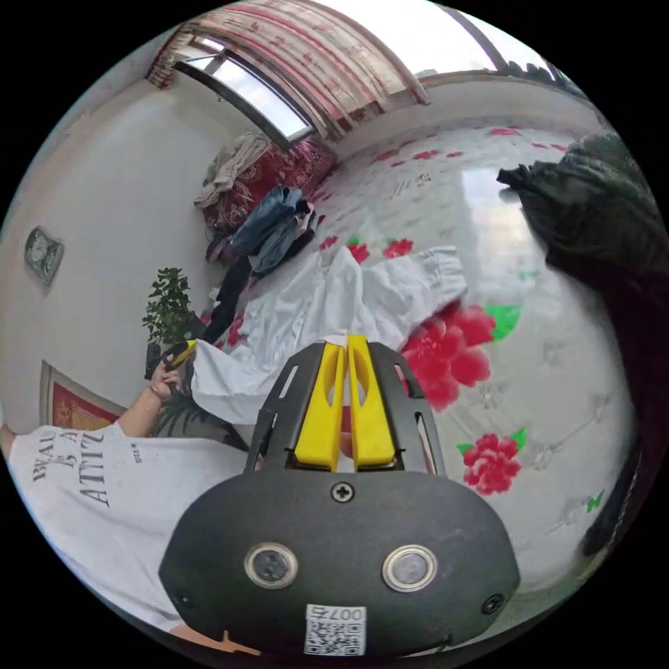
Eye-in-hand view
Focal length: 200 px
What's the spatial distance between the spot at (329, 249) and the spot at (210, 302)? In meters, please. Just the number.
1.58
Give me the range from the camera to the spot at (210, 302). In meters, please. Just the number.
1.79
Could you check if the spot at (228, 225) is closer to the camera than 3 meters? Answer yes or no.
yes
Camera distance of the spot at (420, 194)? In meters, please. Just the number.
0.64
How far is the spot at (304, 187) from the spot at (225, 254)? In meters, please. Just the number.
0.97
